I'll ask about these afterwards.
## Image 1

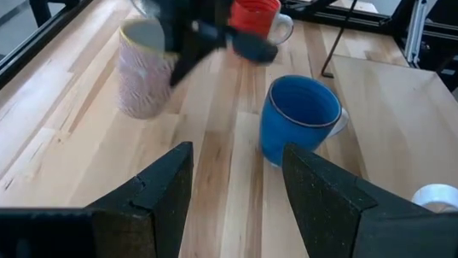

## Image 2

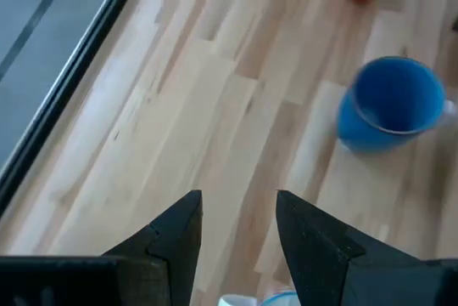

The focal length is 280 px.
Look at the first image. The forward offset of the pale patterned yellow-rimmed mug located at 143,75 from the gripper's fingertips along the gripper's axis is 20.8 cm.
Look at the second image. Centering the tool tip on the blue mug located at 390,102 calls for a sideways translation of 19.4 cm right.
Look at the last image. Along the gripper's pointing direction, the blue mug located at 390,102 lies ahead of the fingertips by 22.9 cm.
